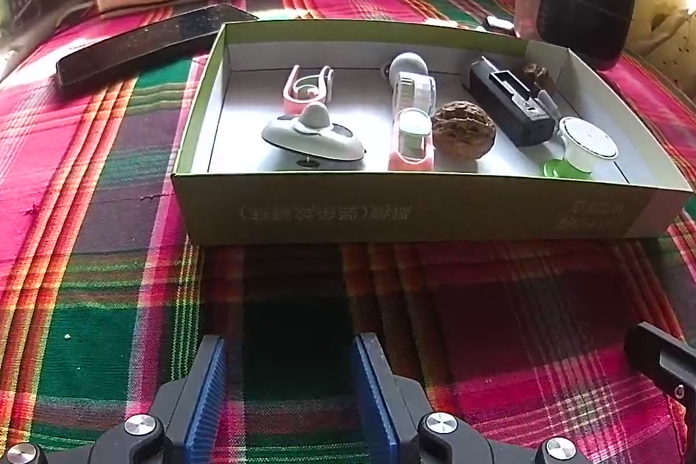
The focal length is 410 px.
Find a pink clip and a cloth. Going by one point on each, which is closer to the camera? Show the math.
Pink clip: pixel (315, 88), depth ≈ 19.6 cm
Cloth: pixel (43, 288), depth ≈ 14.5 cm
Compare the depths: 14.5 < 19.6
Answer: cloth
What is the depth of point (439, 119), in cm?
17.5
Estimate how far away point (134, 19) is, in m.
0.348
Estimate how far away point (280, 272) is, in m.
0.148
